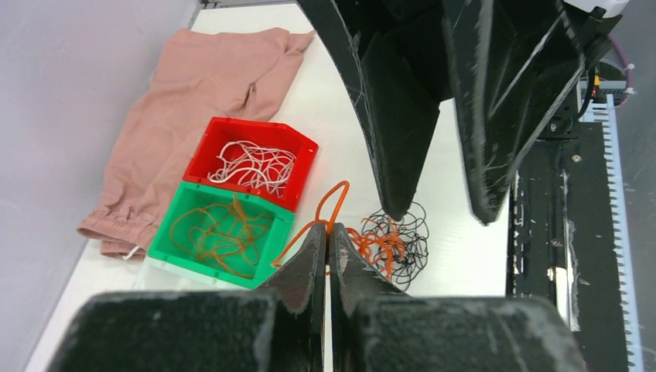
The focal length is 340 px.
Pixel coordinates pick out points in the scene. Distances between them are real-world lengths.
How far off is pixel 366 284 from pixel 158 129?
2.243 ft

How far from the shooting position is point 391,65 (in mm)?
160

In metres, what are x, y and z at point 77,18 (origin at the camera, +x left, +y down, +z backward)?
(0.454, -0.298, -0.589)

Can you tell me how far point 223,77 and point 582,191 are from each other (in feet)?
2.111

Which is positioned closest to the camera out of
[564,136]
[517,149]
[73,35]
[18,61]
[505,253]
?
[517,149]

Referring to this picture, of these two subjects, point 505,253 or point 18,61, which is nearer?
point 505,253

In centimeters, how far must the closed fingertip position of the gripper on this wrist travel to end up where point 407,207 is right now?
3.8

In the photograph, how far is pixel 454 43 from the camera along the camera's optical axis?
0.368ft

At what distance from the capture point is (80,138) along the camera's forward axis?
612 mm

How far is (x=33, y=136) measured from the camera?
0.542 metres

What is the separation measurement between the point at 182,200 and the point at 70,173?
26.6 centimetres

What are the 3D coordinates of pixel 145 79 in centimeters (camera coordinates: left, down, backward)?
(41.2, -23.6, -73.0)

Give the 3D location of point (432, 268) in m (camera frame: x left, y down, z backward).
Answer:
(-0.135, 0.110, -0.453)

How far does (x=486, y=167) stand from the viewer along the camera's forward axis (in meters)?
0.115

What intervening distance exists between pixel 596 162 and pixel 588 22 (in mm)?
185

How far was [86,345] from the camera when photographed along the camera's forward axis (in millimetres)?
31

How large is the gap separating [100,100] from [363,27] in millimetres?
680

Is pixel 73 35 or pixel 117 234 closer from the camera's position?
pixel 117 234

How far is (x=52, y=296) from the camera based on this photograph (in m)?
0.582

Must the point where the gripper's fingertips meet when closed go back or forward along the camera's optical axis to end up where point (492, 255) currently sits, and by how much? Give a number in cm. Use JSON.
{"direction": "forward", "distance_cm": 29.1}

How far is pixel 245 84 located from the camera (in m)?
0.646

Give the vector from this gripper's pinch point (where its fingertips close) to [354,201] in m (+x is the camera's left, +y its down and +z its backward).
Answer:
(-0.035, 0.004, -0.368)

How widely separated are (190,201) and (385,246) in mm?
305

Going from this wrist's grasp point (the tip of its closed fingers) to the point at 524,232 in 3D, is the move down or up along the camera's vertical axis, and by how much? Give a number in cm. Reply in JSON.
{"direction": "down", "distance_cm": 4.1}

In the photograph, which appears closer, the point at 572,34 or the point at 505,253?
the point at 572,34

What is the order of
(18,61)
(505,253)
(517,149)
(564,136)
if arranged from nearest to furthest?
(517,149) < (505,253) < (564,136) < (18,61)

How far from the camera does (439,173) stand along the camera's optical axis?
50.3 cm
